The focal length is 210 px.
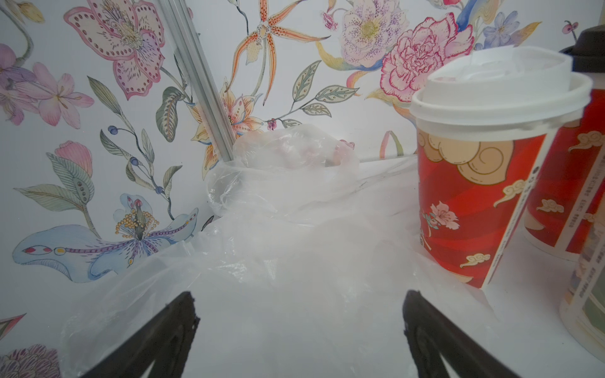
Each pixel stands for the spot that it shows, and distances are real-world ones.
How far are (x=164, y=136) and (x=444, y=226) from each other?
1.476ft

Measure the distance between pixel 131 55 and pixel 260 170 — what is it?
0.278m

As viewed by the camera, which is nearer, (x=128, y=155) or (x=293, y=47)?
(x=128, y=155)

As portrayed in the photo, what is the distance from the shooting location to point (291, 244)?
30.2cm

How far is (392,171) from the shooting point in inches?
15.62

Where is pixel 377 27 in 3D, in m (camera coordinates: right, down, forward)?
(0.143, -0.268, 0.386)

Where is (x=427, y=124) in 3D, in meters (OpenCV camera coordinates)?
(0.083, -0.036, 0.137)

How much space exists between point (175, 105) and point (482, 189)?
49.5 centimetres

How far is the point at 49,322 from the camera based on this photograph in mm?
237

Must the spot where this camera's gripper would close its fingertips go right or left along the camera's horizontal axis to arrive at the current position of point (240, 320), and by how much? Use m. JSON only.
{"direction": "left", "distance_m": 0.064}

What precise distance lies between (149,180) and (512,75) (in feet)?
1.482

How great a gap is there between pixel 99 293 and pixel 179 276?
99 mm

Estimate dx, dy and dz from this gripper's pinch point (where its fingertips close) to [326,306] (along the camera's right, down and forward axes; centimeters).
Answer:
(2.8, 6.8, 12.4)

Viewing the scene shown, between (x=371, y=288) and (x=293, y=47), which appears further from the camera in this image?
(x=293, y=47)

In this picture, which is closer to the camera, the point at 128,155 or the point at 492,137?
the point at 492,137

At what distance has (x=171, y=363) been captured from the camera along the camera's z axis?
0.266 ft

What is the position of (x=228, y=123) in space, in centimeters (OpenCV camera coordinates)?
(-17.3, -13.9, 52.1)

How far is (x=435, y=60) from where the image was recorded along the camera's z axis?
394 millimetres

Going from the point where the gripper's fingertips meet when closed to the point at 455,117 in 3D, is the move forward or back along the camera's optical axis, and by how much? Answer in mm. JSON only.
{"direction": "forward", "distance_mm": 24}

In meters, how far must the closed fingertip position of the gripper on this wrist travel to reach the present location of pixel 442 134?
0.126

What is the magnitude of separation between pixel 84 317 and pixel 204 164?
0.306 meters

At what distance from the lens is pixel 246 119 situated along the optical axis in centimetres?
51.1

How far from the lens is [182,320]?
3.42 inches

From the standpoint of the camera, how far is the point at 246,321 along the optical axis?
0.743ft

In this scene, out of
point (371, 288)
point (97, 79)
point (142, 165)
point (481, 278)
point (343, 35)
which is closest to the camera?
point (481, 278)

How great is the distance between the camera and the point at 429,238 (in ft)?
0.641

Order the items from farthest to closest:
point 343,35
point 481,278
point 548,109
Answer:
point 343,35 → point 481,278 → point 548,109
